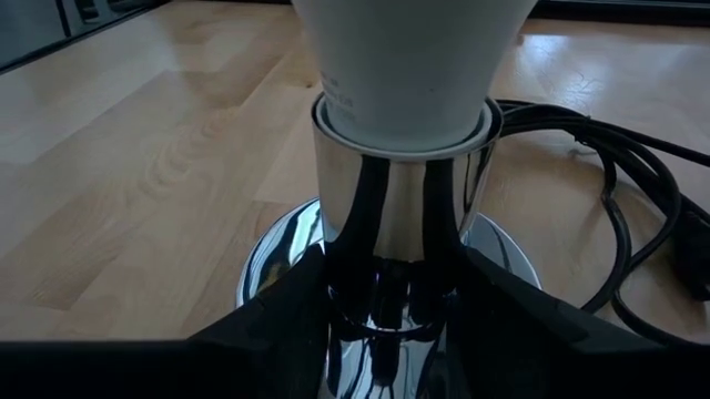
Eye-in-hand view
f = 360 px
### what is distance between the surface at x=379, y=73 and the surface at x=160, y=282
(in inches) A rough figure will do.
5

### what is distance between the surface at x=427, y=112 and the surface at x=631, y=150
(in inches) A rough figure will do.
7

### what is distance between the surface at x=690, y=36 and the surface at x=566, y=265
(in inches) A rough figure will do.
18

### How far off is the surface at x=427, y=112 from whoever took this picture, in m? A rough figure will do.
0.07

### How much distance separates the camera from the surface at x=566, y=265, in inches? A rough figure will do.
6

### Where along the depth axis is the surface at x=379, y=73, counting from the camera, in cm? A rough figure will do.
6

